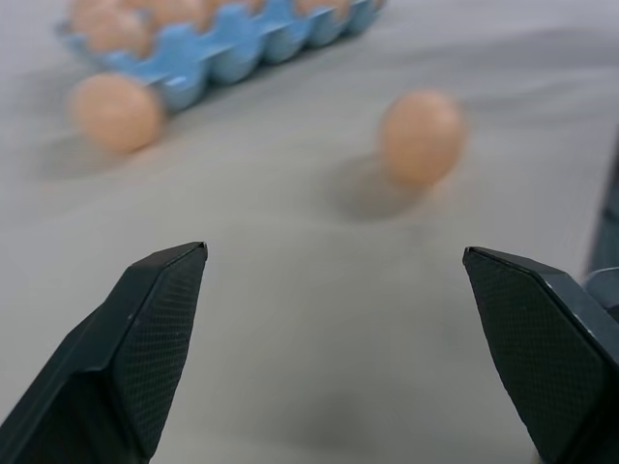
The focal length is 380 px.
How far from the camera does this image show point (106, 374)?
56mm

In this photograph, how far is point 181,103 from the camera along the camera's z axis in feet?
0.767

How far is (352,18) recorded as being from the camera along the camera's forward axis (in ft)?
0.994

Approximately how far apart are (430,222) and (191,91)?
16.2 cm

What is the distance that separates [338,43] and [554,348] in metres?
0.320

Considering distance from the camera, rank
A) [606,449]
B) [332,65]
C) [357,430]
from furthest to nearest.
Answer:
[332,65]
[357,430]
[606,449]

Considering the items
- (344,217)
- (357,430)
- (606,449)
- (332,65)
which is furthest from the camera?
(332,65)

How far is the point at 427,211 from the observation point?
0.179m

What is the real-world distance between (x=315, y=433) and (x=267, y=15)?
273 mm

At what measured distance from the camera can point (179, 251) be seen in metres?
0.088

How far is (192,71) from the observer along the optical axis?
0.235 meters

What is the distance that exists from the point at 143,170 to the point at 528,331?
0.651 ft

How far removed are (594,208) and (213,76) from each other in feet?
0.761

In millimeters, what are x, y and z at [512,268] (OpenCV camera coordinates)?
(43, 7, 80)

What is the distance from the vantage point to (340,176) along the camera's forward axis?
0.200m

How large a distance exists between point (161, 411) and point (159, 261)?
2.9 centimetres

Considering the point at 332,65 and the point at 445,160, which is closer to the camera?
the point at 445,160

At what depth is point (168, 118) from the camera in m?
0.248

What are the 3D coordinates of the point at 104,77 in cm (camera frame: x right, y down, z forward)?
(-10.7, -8.2, 19.8)

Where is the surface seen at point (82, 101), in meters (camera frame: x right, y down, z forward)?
(-0.116, -0.068, 0.194)

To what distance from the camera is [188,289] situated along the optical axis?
0.286 feet

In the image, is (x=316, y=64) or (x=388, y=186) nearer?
(x=388, y=186)

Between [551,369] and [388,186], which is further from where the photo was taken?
[388,186]
